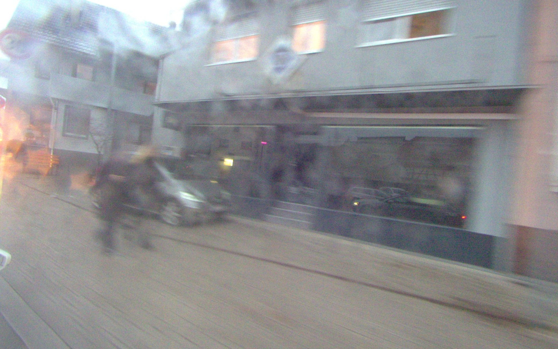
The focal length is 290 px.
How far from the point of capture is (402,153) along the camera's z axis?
1120 cm

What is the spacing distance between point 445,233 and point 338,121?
3483 millimetres

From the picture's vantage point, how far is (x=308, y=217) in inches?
310

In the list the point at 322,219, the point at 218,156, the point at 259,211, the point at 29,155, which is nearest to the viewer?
the point at 322,219

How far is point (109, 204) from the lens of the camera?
4160mm

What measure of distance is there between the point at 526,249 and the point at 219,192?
646 centimetres

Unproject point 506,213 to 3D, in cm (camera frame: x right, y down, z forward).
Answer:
(445, 59, 564)

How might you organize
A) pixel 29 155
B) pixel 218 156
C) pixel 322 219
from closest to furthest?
1. pixel 322 219
2. pixel 218 156
3. pixel 29 155

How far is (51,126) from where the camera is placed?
48.8 feet

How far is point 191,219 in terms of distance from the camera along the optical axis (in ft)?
21.0

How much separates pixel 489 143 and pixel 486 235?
180cm

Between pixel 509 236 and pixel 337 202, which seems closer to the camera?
pixel 509 236

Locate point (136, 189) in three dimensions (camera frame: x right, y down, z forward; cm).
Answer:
(-233, 12, 466)

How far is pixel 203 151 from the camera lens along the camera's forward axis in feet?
35.5

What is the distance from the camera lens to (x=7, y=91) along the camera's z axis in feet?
51.0

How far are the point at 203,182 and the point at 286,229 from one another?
2410 millimetres

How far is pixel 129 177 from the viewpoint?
4.51 metres

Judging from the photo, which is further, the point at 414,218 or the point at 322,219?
the point at 322,219

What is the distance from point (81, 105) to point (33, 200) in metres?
9.64

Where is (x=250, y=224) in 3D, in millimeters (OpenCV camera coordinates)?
(-803, 1074, 7621)

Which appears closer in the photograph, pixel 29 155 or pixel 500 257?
pixel 500 257

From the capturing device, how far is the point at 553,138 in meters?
5.39

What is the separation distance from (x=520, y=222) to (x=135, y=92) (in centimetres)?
1789
